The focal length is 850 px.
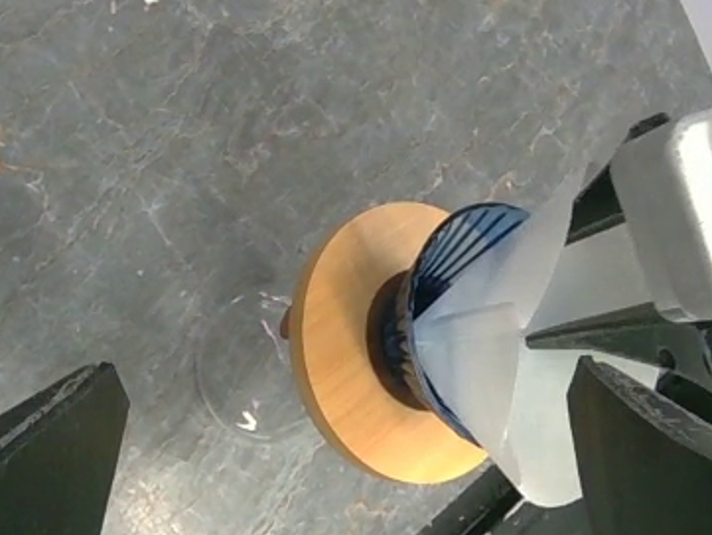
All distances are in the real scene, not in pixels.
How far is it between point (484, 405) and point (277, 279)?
9.19 inches

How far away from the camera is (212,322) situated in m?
0.470

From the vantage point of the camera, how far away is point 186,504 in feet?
1.456

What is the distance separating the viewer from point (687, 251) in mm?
172

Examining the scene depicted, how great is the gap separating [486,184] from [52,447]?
515 millimetres

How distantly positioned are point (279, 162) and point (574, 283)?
27.4cm

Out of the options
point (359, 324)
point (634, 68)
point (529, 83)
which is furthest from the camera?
point (634, 68)

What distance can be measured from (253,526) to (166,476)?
5.7cm

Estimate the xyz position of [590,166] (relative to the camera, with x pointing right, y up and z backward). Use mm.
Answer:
(167, 71, -605)

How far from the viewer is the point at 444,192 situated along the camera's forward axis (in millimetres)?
581

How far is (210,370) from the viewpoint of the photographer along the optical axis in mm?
464

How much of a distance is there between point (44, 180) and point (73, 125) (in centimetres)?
3.5

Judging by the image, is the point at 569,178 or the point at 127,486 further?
the point at 569,178

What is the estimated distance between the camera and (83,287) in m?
0.434

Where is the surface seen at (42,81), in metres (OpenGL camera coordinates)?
(-0.162, 0.096, -0.439)

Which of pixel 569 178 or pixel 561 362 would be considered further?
pixel 569 178

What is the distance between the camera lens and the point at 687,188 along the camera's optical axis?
0.167 meters

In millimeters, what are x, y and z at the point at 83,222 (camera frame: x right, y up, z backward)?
(-140, 23, -439)

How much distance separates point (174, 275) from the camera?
18.20 inches

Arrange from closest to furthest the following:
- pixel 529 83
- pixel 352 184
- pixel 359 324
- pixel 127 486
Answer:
pixel 359 324, pixel 127 486, pixel 352 184, pixel 529 83

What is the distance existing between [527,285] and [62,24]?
0.305 meters

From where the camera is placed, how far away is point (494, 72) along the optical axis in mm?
628

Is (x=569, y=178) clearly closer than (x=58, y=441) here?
No
